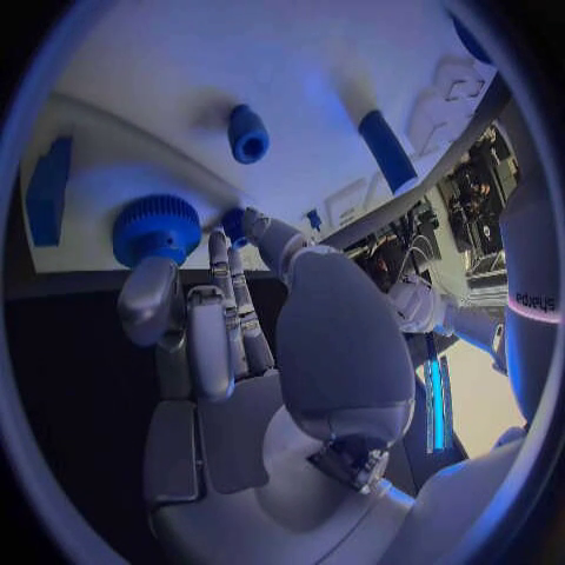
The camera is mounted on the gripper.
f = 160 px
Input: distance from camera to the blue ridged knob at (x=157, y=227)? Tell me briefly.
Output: Maybe 7.3 cm.
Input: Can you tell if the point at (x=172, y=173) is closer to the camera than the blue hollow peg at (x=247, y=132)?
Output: no
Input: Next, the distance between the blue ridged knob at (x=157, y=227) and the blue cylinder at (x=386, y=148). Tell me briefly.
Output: About 12.9 cm.
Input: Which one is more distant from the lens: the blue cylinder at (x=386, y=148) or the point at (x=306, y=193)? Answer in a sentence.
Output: It's the point at (x=306, y=193).
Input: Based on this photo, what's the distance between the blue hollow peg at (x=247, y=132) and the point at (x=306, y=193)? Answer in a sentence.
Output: My estimate is 11.4 cm.
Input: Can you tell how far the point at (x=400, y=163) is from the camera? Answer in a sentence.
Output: It's about 5.6 cm away.
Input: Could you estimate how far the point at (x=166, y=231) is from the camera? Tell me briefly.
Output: Roughly 7.9 cm from the viewpoint.
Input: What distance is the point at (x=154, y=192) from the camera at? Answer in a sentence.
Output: It's roughly 6.6 cm from the lens.
